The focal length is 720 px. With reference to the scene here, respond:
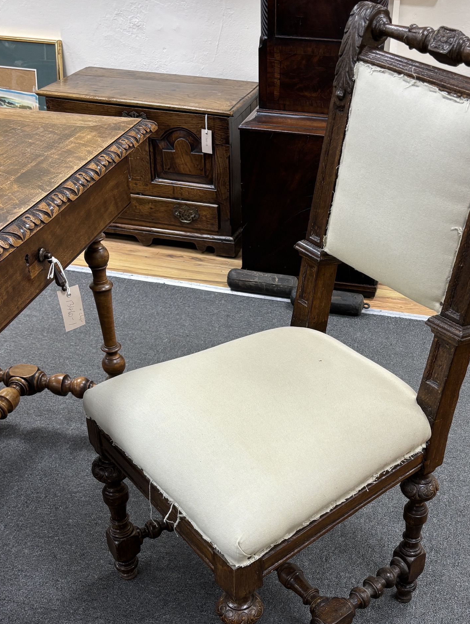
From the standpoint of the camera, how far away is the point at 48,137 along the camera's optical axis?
1.73 meters

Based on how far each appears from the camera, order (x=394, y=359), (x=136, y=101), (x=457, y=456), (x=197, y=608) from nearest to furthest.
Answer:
(x=197, y=608) → (x=457, y=456) → (x=394, y=359) → (x=136, y=101)

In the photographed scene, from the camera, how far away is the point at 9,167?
1.56m

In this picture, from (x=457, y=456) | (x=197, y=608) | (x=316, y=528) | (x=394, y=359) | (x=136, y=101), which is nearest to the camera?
(x=316, y=528)

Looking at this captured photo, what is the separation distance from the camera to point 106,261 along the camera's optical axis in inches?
80.2

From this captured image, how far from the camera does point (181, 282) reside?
2.98 metres

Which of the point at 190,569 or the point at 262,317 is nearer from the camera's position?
the point at 190,569

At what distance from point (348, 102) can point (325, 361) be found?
51 centimetres

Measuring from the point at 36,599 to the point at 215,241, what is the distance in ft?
6.01

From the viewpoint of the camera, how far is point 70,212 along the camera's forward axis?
1.55 m

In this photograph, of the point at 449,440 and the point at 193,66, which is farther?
the point at 193,66

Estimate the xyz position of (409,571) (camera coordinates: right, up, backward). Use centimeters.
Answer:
(39, -58, -155)

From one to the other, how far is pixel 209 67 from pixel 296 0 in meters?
0.85

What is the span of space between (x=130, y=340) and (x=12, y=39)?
1800mm

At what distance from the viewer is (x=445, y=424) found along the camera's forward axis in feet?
4.54

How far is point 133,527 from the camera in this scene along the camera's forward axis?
5.34ft

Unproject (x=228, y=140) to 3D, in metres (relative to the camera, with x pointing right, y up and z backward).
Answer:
(-0.03, 0.68, -2.90)

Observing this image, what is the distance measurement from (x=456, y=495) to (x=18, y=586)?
45.6 inches

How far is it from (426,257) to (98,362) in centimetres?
146

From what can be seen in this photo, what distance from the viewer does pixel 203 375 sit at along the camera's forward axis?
1.40m

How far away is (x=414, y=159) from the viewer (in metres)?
1.25

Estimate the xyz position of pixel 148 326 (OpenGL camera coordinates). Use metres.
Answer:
(-0.32, -0.05, -2.69)

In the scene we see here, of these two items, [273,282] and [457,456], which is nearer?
[457,456]
